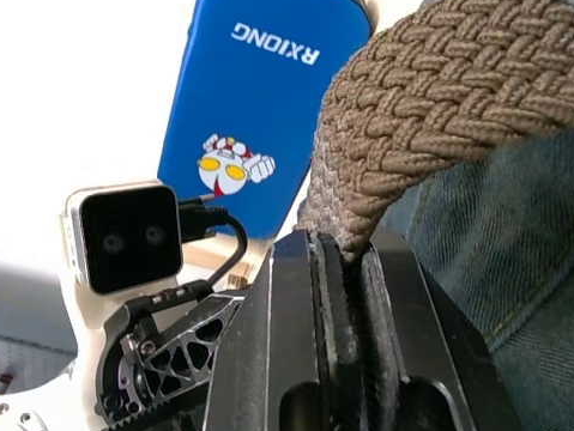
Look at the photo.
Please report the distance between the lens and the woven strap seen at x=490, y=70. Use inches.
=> 2.6
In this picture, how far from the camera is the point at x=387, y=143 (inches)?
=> 2.9
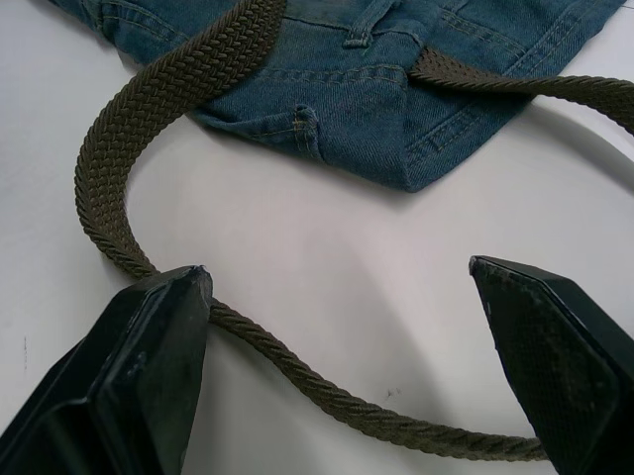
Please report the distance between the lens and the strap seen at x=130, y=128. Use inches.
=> 5.8
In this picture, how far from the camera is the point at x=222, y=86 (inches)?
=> 6.7
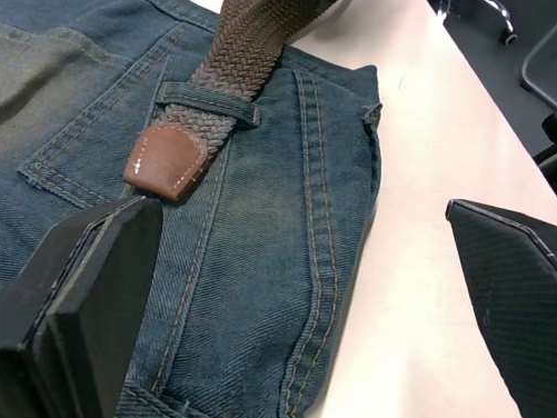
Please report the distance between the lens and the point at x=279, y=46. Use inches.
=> 10.5
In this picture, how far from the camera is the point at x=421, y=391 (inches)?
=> 7.4
